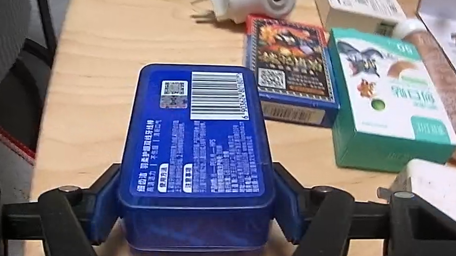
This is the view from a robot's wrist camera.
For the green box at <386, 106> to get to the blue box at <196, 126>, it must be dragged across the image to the left.
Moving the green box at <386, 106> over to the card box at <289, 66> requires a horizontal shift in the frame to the left.
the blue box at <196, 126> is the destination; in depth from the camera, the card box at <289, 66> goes closer
